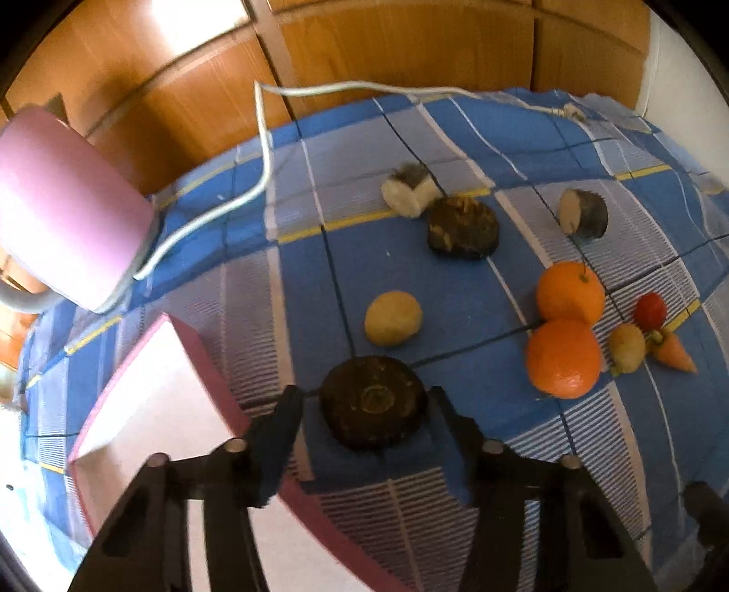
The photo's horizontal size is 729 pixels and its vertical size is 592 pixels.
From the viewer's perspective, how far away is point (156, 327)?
0.14 meters

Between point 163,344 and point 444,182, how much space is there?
23.1 centimetres

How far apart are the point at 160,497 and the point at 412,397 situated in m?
0.10

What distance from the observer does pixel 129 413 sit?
146 millimetres

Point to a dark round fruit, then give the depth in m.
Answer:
[373,405], 0.110 m

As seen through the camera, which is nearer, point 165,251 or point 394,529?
point 394,529

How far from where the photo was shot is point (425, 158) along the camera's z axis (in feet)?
0.69

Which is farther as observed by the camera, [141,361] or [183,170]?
[183,170]

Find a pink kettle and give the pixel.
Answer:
(59, 218)

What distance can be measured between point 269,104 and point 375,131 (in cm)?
15.7

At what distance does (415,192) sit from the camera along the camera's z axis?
0.16 metres

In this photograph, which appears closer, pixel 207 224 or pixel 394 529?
pixel 394 529

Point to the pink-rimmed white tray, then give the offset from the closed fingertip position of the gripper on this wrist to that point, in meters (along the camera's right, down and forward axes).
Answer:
(151, 409), offset (-0.147, 0.030, 0.016)

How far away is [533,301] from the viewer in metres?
0.14

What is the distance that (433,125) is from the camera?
0.757 ft

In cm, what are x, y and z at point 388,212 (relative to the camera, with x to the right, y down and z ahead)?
(1.8, -7.3, 18.6)

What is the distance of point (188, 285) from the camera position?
0.19 meters

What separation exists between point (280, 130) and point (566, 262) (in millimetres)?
323

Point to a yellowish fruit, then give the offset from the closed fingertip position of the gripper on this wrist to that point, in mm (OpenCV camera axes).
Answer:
[393, 317], offset (15, -35, 0)

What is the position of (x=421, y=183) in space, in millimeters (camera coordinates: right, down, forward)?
(38, -84, 160)

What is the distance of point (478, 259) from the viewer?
0.16 metres
